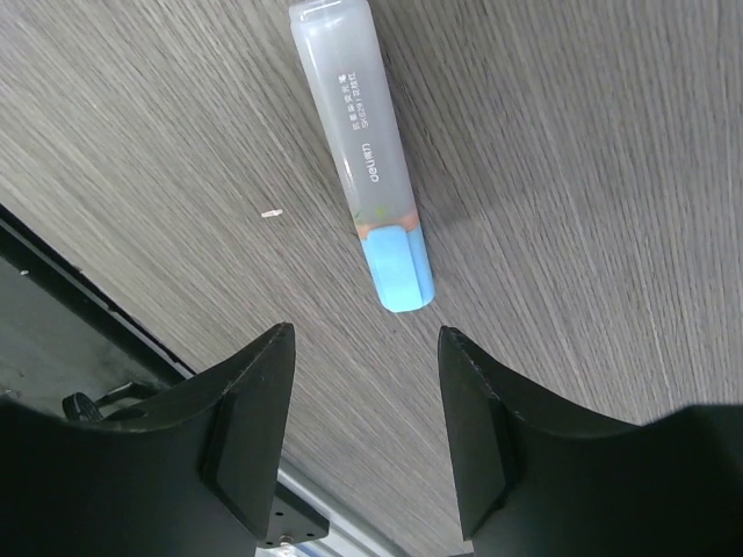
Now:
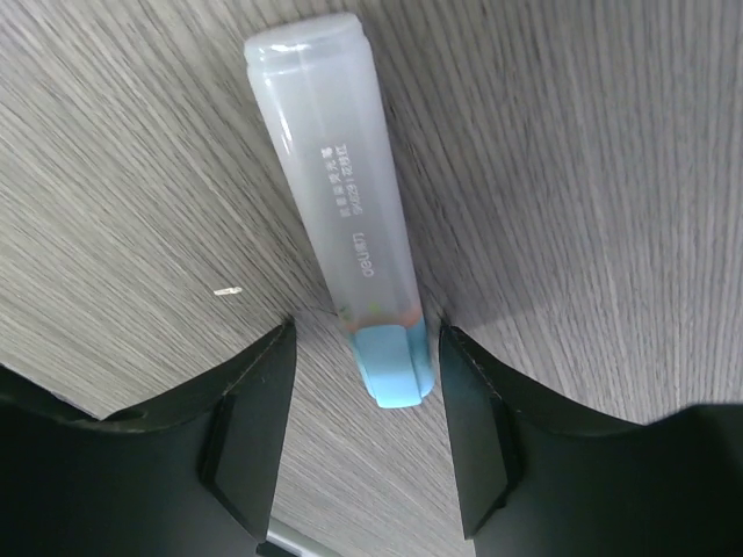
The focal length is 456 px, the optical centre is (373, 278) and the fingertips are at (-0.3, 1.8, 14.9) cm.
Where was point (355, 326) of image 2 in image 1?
[366, 230]
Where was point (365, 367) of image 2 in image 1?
[376, 270]
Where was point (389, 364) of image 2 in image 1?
[395, 266]
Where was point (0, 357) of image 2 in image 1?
[96, 279]
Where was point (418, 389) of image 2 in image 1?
[420, 295]
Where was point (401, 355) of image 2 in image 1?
[403, 256]
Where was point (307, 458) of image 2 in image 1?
[333, 392]
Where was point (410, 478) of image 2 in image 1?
[425, 418]
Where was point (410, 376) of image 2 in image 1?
[413, 280]
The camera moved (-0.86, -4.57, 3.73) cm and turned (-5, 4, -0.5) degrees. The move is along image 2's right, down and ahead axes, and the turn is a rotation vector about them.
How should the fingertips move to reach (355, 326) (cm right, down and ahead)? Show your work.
In image 1: (366, 230)
Lens distortion: small
With the camera's turn undone = (366, 230) rotated by (5, -4, 0.5) degrees = (334, 189)
Parallax in y = 189 - 326 = -137 px
Pixels from centre = 189 - 278 = -89 px
Depth = (focal length * move down - pixels from centre * move ahead) / parallax = (456 * (-4.57) - (-89) * 3.73) / (-137) = (-2083.92 - (-331.97)) / (-137) = -1751.95 / (-137) = 12.8 cm
Right of the camera = (x - centre x) * depth / focal length = (355 - 373) * 12.8 / 456 = -0.5 cm
Down from the camera = (y - centre y) * depth / focal length = (326 - 278) * 12.8 / 456 = 1.3 cm
From the fingertips = (right, down, depth) - fingertips = (-0.5, 1.3, 12.8) - (-0.3, 1.8, 14.9) = (-0.2, -0.5, -2.1) cm
Between the fingers? no
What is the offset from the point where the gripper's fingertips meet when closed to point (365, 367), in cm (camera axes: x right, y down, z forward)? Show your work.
In image 1: (376, 270)
Lens distortion: small
With the camera's turn undone = (376, 270) rotated by (5, -4, 0.5) degrees = (344, 230)
Parallax in y = 230 - 367 = -137 px
Pixels from centre = 230 - 278 = -48 px
Depth = (focal length * move down - pixels from centre * move ahead) / parallax = (456 * (-4.57) - (-48) * 3.73) / (-137) = (-2083.92 - (-179.04)) / (-137) = -1904.88 / (-137) = 13.9 cm
Right of the camera = (x - centre x) * depth / focal length = (365 - 373) * 13.9 / 456 = -0.2 cm
Down from the camera = (y - centre y) * depth / focal length = (367 - 278) * 13.9 / 456 = 2.7 cm
From the fingertips = (right, down, depth) - fingertips = (-0.2, 2.7, 13.9) - (-0.3, 1.8, 14.9) = (0.1, 0.9, -1.0) cm
Between the fingers? yes
